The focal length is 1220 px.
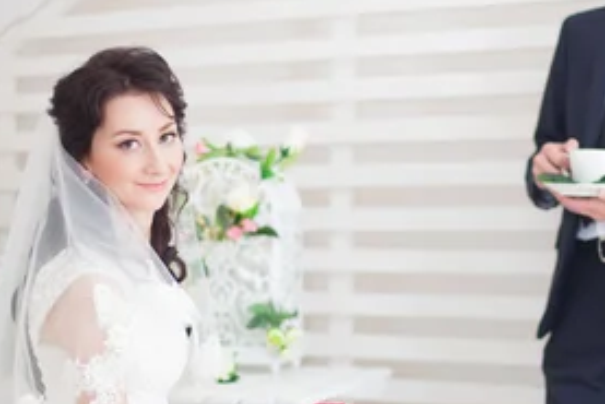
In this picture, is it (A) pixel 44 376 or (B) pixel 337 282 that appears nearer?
(A) pixel 44 376

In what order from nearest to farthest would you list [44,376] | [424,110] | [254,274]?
[44,376] < [254,274] < [424,110]

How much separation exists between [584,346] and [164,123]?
3.58 feet

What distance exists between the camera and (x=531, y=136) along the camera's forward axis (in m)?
3.17

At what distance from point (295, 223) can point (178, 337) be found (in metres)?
0.99

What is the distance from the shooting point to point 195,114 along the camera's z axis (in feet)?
12.3

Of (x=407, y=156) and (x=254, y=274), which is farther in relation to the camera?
(x=407, y=156)

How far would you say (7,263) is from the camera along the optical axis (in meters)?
2.24

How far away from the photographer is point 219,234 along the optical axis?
9.80 feet

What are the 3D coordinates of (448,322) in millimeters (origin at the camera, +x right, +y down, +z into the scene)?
(426, 350, 3539)

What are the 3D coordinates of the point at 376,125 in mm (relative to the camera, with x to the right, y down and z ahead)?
(205, -210, 3371)

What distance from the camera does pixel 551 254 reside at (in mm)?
3112

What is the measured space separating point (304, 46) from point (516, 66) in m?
0.60

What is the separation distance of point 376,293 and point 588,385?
0.95 metres

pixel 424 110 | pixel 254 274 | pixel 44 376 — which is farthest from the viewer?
pixel 424 110

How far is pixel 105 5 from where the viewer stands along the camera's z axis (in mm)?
4031

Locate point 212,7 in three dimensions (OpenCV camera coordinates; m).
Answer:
(-0.26, -0.57, 3.62)

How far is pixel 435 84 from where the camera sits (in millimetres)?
3278

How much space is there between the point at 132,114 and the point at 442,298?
1.30 metres

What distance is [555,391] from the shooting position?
9.09ft

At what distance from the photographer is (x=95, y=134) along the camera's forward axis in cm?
228

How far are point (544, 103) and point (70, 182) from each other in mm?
1231

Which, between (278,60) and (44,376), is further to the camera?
(278,60)
